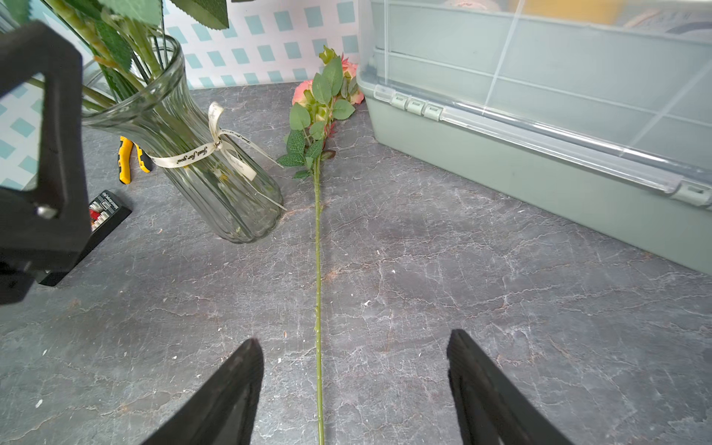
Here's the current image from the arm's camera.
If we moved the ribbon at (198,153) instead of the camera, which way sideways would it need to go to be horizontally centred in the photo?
right
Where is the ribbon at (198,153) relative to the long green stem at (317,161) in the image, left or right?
left
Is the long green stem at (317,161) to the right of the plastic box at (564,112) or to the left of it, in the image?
left
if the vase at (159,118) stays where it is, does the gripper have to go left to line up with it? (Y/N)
Y
